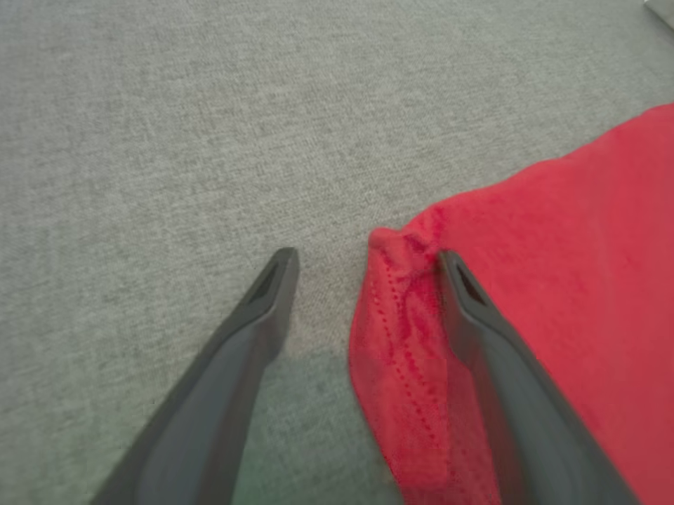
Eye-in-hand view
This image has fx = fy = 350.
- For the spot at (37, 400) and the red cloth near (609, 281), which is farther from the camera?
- The red cloth near (609, 281).
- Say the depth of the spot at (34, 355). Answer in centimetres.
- 8.5 centimetres.
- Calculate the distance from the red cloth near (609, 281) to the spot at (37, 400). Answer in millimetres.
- 163 millimetres.
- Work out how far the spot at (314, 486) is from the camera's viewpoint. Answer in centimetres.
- 8.2 centimetres.
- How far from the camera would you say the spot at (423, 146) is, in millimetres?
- 124 millimetres.
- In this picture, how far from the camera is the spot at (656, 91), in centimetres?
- 16.3 centimetres.
